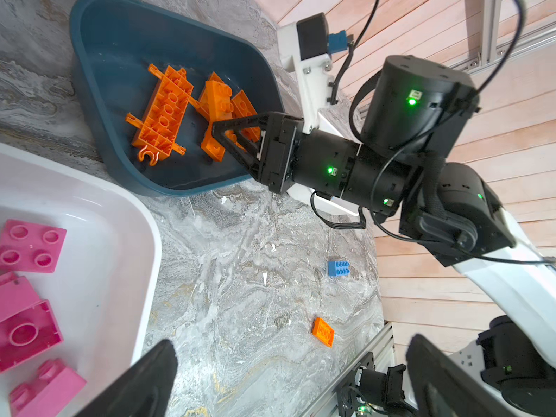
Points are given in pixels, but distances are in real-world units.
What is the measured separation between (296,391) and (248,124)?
399 millimetres

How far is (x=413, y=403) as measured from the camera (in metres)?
0.442

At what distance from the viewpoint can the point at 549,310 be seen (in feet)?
0.701

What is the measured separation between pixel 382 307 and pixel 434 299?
17.0cm

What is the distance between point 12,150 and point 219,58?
9.96 inches

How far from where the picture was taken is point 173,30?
260mm

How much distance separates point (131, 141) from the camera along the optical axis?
0.254 meters

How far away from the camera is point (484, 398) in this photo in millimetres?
57

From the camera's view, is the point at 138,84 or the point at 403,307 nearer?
the point at 138,84

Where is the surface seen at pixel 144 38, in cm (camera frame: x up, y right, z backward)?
(16.2, -13.6, -25.4)

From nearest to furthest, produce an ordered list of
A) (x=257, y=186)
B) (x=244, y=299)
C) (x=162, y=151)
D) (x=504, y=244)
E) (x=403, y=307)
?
(x=504, y=244), (x=162, y=151), (x=244, y=299), (x=257, y=186), (x=403, y=307)

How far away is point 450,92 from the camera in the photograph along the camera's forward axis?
0.158 metres

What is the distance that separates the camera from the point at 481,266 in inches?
8.50

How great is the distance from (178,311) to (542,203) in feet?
2.881

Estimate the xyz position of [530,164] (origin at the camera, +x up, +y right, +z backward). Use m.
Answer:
(0.112, 0.684, -0.606)

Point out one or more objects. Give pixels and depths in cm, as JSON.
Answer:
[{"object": "loose orange brick", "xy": [323, 331], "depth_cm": 45.5}, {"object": "loose blue brick", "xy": [339, 268], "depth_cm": 52.5}]

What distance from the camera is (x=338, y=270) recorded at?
52.1 cm

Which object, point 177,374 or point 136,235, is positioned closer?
point 136,235
